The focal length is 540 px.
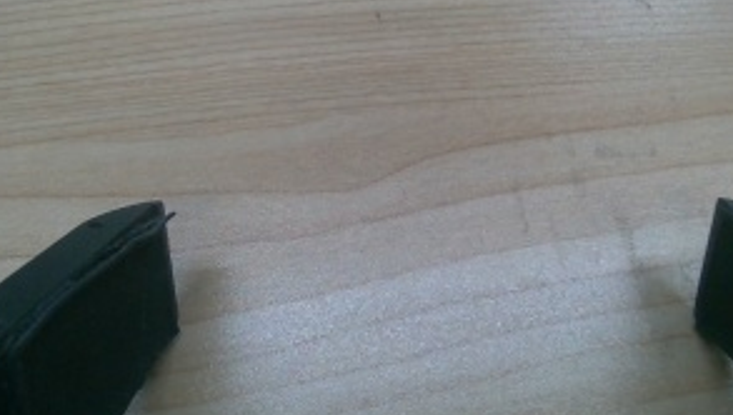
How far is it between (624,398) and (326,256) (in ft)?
0.21

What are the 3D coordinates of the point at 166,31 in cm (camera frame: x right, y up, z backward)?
(-5.0, 4.4, -13.5)

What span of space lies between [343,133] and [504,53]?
45 mm

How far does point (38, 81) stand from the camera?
5.10 inches

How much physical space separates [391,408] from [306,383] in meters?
0.02

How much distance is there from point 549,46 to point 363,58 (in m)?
0.05

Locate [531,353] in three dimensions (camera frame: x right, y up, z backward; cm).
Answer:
(3.2, -2.8, -10.5)

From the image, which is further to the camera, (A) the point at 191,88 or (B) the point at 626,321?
(A) the point at 191,88

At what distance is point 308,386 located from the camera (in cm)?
10.3

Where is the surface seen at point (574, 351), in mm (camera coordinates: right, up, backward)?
(40, -28, -105)

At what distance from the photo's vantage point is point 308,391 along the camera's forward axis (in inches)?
4.05

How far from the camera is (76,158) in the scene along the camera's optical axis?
122mm

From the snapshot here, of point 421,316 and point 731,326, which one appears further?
point 421,316

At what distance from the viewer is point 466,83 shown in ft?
0.42

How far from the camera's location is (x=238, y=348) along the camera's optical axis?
0.11 meters

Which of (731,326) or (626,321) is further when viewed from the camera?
(626,321)

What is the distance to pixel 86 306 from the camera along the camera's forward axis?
0.07 m

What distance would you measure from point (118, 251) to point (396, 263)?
2.18 inches

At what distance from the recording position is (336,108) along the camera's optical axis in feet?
0.41

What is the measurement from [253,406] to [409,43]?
0.09 metres

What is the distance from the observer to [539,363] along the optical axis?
0.341ft

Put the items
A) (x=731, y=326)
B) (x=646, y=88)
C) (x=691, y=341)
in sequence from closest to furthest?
(x=731, y=326)
(x=691, y=341)
(x=646, y=88)

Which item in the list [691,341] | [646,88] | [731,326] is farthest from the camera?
[646,88]
